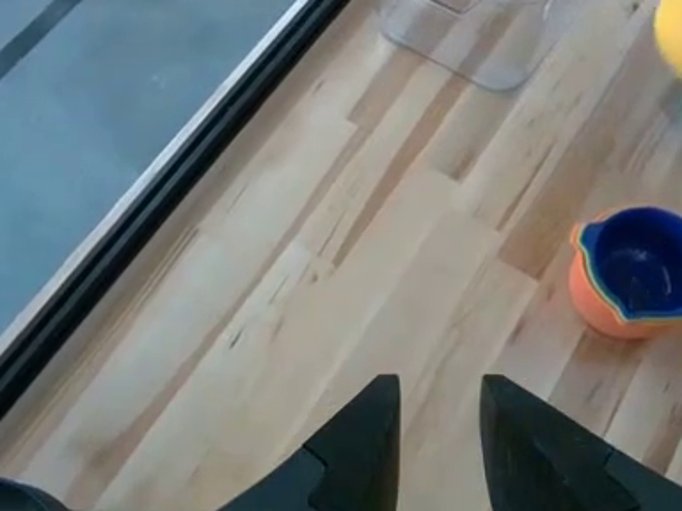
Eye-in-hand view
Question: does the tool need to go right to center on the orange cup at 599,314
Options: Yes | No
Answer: Yes

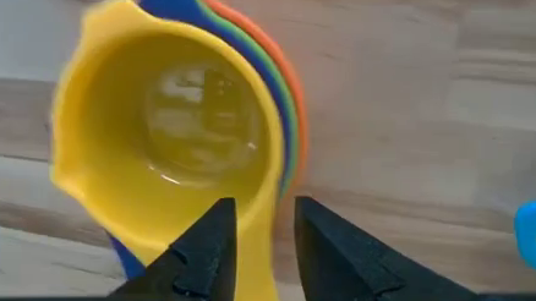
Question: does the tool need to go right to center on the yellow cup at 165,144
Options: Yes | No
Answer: No

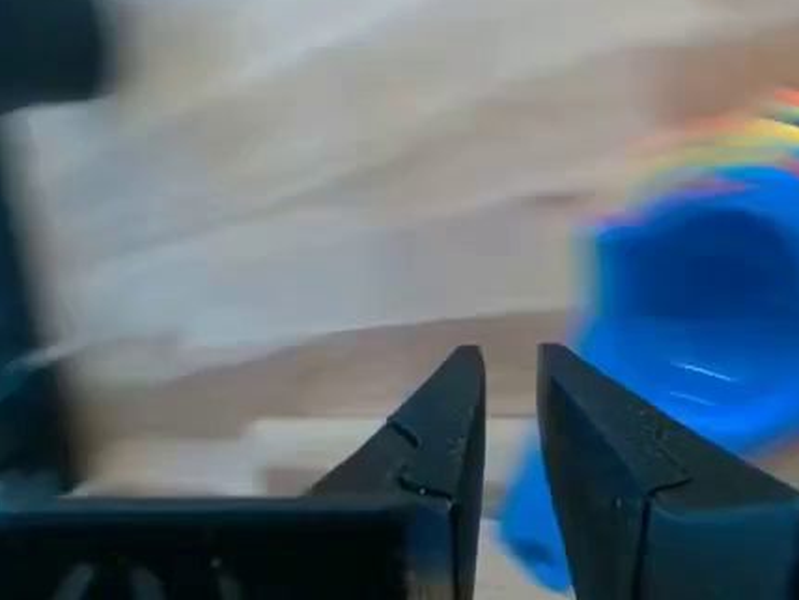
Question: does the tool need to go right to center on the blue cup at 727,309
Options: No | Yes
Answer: Yes

